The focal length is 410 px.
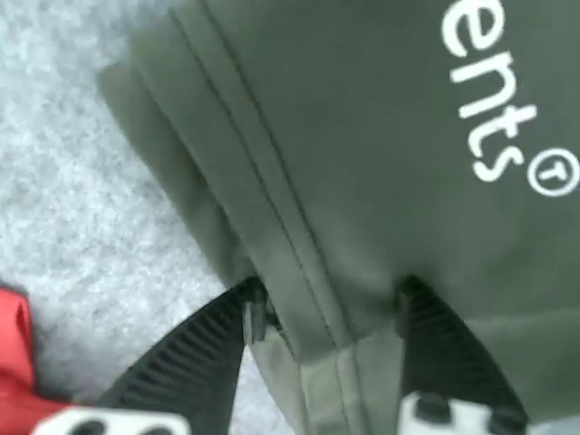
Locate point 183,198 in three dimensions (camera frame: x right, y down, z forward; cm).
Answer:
(-2.9, -0.6, 11.2)

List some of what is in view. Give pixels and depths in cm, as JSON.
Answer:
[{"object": "dark green shirt", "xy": [362, 136], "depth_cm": 10.1}]

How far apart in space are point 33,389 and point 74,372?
0.55 inches

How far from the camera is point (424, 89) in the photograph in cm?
9.7

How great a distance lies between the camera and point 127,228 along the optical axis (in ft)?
0.38

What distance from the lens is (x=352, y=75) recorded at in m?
0.10

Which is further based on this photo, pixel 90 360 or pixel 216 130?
pixel 90 360

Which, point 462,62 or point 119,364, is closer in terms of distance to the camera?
point 462,62

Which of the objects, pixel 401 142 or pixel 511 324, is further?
pixel 511 324

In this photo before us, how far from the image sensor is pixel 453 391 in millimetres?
80

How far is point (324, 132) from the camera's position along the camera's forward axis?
0.331ft

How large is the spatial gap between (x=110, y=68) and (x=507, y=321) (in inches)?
5.12

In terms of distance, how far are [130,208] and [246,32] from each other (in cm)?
5.6

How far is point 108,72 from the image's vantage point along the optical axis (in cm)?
9.9

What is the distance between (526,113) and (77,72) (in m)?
0.11

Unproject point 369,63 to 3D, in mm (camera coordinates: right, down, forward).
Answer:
(19, -35, 94)

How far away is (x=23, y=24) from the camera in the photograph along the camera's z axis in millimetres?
95

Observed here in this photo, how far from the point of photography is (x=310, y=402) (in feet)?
0.42
